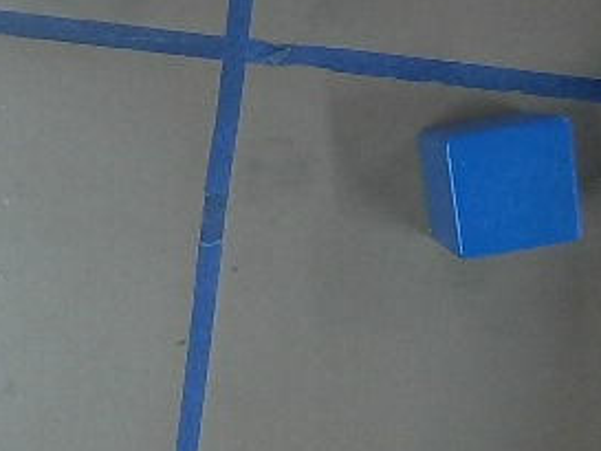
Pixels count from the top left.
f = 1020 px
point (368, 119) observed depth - 17.7 in
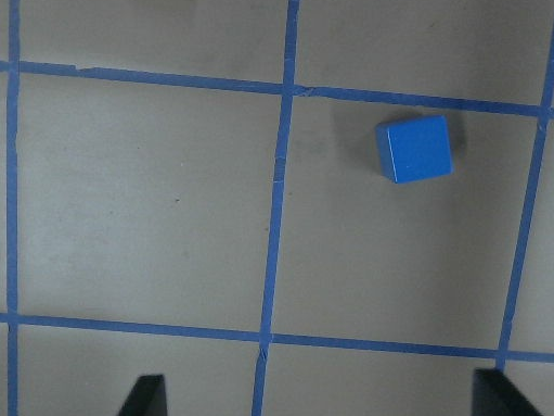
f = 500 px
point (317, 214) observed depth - 18.7 in
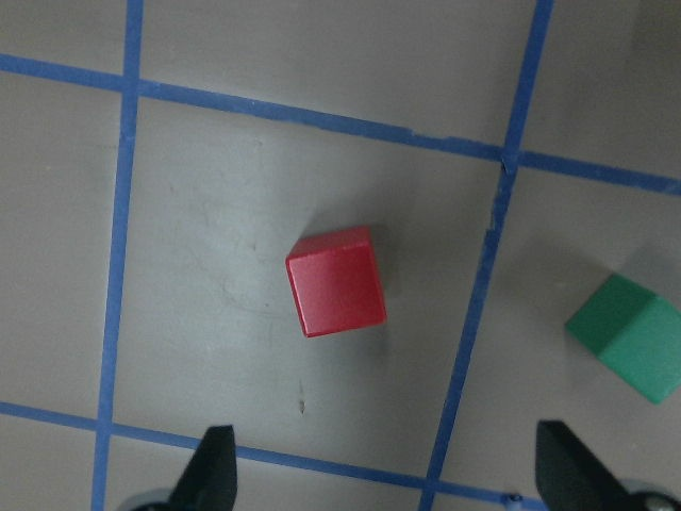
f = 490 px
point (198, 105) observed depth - 11.9 in
